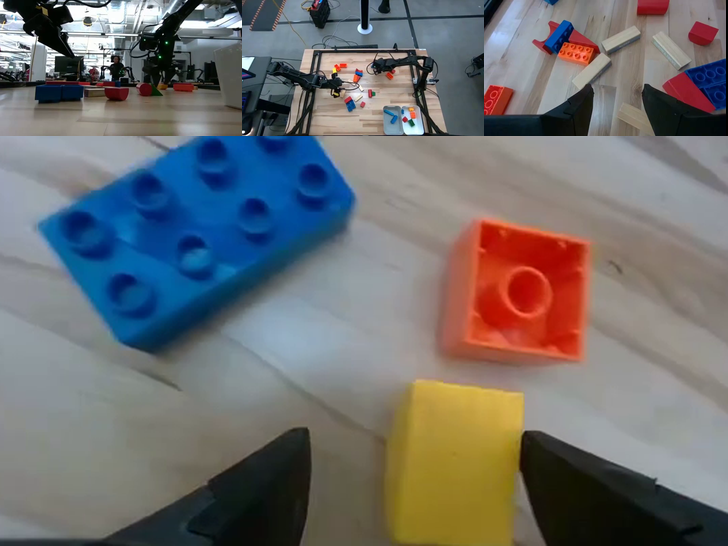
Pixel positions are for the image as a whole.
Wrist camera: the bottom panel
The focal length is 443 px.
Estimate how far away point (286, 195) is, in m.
0.105
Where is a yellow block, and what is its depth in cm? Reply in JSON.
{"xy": [454, 462], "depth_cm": 10.6}
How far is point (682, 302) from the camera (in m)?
0.145
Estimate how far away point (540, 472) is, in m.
0.096
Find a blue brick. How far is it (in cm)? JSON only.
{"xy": [197, 226], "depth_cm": 10.0}
